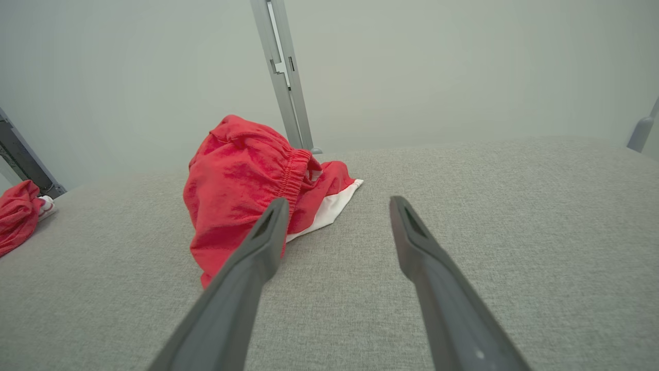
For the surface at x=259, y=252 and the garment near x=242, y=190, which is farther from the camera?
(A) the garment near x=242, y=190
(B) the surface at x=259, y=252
(A)

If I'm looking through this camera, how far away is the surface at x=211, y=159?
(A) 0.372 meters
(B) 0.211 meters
(B)

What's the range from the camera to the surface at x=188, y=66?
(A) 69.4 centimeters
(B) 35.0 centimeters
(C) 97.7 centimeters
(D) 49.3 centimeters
(A)

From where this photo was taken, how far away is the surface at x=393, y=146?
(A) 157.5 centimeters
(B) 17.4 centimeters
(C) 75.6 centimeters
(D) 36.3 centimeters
(C)

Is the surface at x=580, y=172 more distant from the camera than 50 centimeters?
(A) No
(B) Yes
(A)

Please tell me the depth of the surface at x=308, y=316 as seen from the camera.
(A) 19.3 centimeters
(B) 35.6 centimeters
(A)

